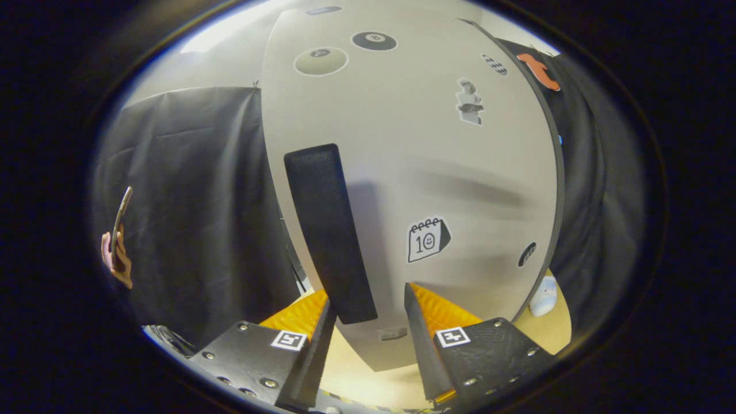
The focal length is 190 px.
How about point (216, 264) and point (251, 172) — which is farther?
point (251, 172)

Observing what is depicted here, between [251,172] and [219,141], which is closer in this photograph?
[219,141]

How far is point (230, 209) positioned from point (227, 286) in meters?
0.356

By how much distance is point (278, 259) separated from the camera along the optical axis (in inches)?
34.84

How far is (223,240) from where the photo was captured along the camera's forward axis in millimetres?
566

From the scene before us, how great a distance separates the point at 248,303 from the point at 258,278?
15.9 cm

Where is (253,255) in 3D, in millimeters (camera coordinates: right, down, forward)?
(-536, 213, 718)

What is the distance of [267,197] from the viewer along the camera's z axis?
84.9 cm

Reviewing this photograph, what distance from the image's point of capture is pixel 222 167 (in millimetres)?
561

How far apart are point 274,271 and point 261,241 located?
195 millimetres

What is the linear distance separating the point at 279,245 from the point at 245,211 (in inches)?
11.91

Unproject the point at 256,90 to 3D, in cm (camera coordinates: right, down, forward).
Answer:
(-61.9, -76.4, 64.3)

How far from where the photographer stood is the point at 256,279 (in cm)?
69.3

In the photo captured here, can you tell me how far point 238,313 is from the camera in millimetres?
516

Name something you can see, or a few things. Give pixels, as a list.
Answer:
- wooden tabletop [555,330]
- long dark handle [328,230]
- cabinet door [414,173]

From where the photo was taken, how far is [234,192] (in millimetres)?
620

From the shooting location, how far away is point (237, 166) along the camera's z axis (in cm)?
62.5
